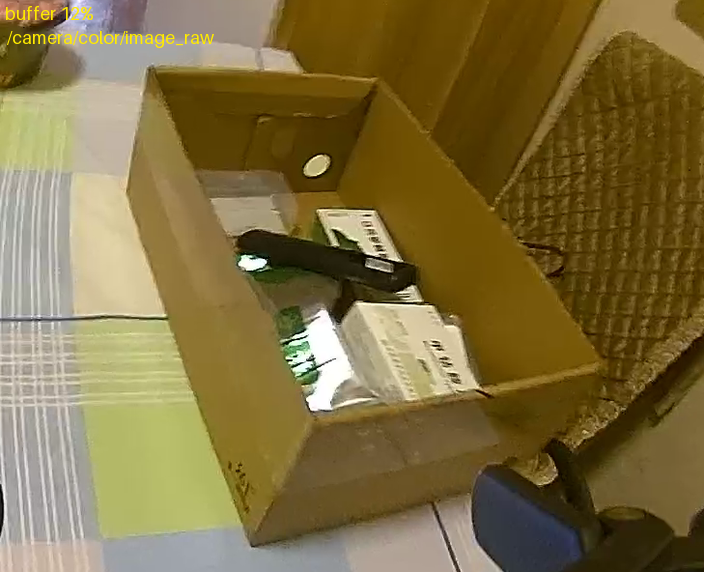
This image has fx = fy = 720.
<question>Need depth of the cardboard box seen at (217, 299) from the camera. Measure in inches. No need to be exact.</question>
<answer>16 in</answer>
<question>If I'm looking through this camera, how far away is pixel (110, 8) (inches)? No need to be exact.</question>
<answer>62 in</answer>
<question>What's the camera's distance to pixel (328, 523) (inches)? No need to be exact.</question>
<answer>17 in</answer>
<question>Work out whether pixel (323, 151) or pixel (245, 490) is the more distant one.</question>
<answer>pixel (323, 151)</answer>
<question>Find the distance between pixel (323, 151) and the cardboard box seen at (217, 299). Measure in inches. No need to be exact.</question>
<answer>11 in</answer>
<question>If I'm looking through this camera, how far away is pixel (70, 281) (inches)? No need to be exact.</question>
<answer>20 in</answer>
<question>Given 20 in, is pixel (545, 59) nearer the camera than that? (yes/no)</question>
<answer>no</answer>
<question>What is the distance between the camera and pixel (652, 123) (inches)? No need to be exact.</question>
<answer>35 in</answer>
